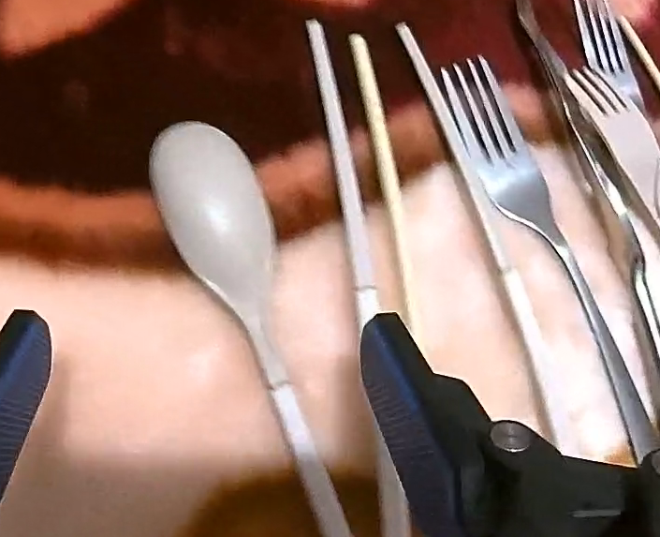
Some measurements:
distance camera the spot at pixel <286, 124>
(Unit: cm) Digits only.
16.7

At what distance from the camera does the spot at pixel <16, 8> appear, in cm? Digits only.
15.9

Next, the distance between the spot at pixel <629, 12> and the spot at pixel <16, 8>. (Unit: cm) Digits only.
25.5

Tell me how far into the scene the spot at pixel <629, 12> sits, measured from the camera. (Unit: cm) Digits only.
22.0

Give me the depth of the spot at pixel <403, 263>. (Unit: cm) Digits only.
16.0

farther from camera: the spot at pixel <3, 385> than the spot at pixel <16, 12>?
Nope.

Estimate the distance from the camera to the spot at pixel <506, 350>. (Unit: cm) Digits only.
16.0

